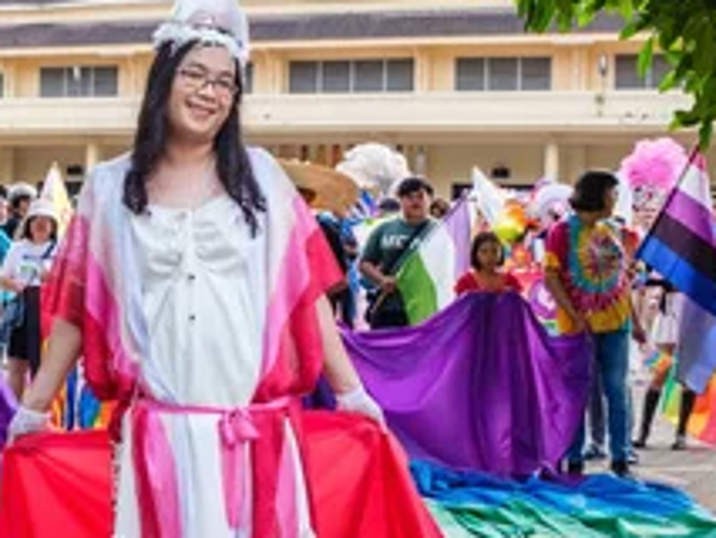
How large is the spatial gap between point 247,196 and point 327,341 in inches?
17.6

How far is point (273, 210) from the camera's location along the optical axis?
4.28 m

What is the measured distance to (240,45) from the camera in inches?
168

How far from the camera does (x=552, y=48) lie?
38.5 m

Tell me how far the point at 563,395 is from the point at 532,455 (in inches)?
14.6

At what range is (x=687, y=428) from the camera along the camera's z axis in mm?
11346

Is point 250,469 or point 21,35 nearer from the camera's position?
point 250,469

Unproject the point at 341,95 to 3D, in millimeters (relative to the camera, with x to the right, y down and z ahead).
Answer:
(-399, -3950, 39209)

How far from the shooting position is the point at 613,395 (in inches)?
375

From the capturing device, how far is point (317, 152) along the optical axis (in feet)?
131

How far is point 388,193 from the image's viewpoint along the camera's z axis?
617 inches

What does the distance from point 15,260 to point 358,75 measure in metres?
28.6

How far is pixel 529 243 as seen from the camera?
1629 cm

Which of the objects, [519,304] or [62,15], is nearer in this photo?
[519,304]

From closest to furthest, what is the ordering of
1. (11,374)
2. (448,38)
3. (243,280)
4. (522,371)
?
1. (243,280)
2. (522,371)
3. (11,374)
4. (448,38)

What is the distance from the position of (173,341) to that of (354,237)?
30.8 feet

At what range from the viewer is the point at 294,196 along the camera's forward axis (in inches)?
171

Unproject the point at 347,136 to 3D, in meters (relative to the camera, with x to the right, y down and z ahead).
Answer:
(-0.25, -3.04, 39.34)

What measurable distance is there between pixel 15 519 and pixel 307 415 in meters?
0.83

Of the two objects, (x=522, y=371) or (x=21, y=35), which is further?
(x=21, y=35)

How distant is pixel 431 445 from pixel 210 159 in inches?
197

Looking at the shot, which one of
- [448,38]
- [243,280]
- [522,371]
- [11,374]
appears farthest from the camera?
[448,38]

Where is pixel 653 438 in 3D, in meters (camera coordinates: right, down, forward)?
(2.01, 1.16, 11.94)
